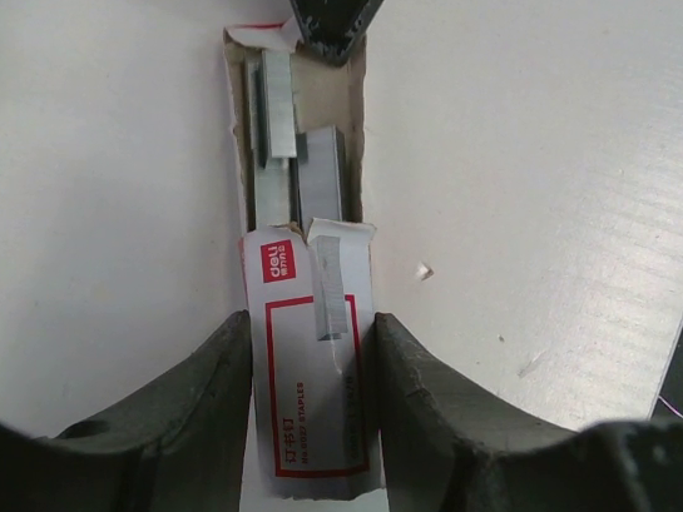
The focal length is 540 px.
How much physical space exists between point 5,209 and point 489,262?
15.4 cm

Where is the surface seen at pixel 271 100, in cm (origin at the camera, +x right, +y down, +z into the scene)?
(-2.0, -4.4, 15.5)

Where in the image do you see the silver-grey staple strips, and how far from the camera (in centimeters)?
(327, 177), 15.8 centimeters

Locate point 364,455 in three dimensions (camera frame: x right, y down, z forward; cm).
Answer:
(0.5, 4.7, 12.6)

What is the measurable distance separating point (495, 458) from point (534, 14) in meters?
0.153

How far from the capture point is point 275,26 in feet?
0.546

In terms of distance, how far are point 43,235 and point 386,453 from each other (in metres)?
0.129

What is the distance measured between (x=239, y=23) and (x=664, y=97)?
12.8cm

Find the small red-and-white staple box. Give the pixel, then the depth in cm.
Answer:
(308,391), 12.9 cm

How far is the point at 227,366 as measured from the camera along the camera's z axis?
10.3 cm

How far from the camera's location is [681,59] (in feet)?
0.516

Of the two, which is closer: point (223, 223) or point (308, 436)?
point (308, 436)

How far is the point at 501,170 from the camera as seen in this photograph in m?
0.159

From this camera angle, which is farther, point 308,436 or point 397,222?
point 397,222

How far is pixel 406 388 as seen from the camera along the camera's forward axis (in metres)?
0.093

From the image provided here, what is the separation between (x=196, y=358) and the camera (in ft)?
0.348

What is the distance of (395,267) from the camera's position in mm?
158

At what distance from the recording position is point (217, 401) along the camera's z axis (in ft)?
0.290

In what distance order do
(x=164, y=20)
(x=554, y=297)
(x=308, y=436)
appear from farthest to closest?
(x=164, y=20)
(x=554, y=297)
(x=308, y=436)

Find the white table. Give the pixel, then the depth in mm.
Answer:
(587, 148), 157 mm
